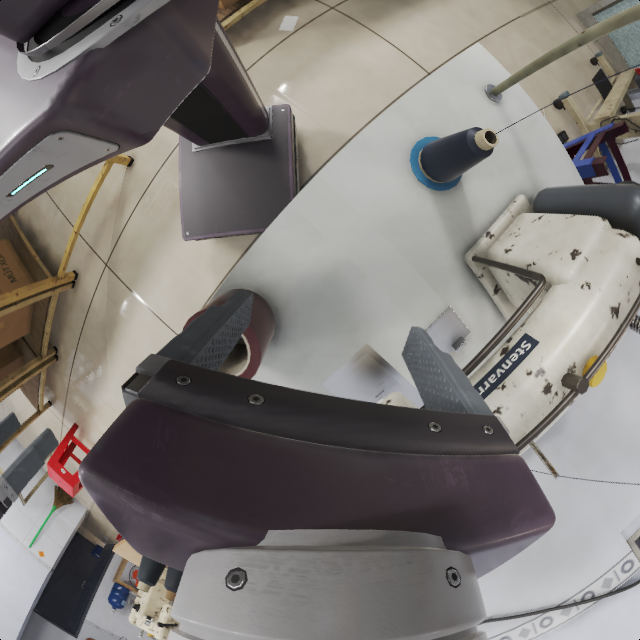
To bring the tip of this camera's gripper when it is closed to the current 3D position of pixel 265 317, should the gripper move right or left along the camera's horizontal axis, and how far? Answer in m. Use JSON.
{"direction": "left", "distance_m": 0.079}

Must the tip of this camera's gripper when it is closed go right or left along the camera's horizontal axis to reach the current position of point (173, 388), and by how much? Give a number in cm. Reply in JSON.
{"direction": "left", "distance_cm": 4.5}

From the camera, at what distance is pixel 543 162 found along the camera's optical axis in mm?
300

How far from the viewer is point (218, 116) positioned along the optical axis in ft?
1.659

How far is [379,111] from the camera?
2.835 ft

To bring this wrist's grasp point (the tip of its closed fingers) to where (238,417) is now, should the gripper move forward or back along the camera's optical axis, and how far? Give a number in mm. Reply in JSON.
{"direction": "back", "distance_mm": 126}

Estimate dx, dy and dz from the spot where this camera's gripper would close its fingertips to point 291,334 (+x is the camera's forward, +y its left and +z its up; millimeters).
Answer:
(219, 50, -18)

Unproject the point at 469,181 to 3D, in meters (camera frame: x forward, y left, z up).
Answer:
(0.324, -0.221, 0.205)

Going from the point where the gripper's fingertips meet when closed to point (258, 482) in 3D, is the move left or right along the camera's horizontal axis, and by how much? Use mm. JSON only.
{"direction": "left", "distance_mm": 19}

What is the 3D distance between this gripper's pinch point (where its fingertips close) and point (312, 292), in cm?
20.3

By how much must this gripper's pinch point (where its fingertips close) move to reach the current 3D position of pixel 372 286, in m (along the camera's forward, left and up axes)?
(0.194, -0.067, 0.051)

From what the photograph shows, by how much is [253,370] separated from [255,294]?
11.7cm

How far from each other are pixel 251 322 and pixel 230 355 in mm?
95

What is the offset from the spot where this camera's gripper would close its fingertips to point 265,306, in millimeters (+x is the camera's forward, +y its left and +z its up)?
(187, 83, 22)

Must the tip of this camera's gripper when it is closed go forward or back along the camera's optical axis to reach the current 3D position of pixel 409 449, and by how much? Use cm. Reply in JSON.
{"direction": "back", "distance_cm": 12.6}

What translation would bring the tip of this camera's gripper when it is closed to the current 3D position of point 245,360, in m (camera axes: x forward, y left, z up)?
(0.158, 0.104, -0.049)

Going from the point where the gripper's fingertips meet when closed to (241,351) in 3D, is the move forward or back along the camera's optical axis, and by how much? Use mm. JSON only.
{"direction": "forward", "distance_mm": 199}

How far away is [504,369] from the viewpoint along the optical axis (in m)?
0.208

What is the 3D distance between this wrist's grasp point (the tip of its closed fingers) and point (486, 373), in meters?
0.164
